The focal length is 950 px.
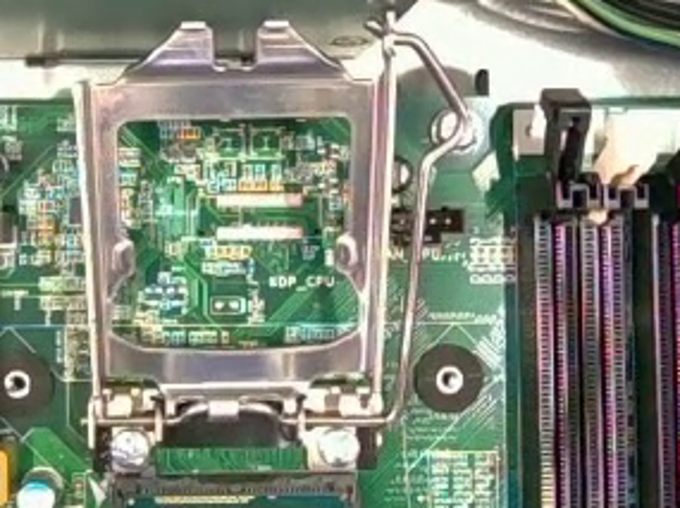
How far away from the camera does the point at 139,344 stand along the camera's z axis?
0.16 m

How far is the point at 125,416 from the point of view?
0.16 meters

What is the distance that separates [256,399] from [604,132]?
7.3cm

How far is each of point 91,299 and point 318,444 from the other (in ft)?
0.15

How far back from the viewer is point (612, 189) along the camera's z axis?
0.543 feet

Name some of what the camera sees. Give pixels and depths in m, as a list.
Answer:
- socket (206,485): 0.161 m

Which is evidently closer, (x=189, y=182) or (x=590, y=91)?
(x=189, y=182)

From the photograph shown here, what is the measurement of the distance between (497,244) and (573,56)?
0.132 feet

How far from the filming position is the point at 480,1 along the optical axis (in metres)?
0.18

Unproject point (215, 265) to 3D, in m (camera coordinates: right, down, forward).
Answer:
(-0.022, 0.002, 0.166)

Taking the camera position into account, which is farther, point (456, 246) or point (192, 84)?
point (456, 246)

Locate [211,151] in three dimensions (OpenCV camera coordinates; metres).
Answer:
(-0.023, -0.018, 0.165)

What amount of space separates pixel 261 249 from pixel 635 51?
0.264 feet

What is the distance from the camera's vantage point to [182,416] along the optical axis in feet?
0.53

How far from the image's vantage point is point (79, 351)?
0.528 ft

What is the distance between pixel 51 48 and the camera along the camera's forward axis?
0.519 ft

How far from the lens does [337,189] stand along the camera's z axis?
0.555ft

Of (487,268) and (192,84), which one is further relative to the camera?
(487,268)
